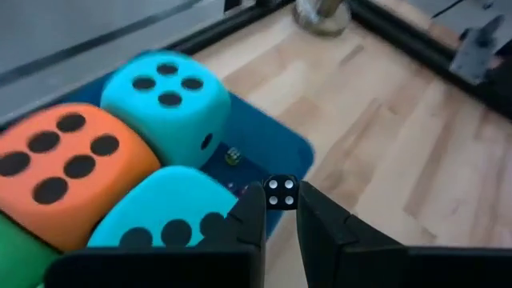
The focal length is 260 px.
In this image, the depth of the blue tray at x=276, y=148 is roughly 24.4 centimeters.
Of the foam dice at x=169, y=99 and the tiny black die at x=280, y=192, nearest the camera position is the tiny black die.
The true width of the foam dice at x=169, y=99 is 10.0 centimeters.
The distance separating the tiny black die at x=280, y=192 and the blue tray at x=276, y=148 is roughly 14.5 centimeters.
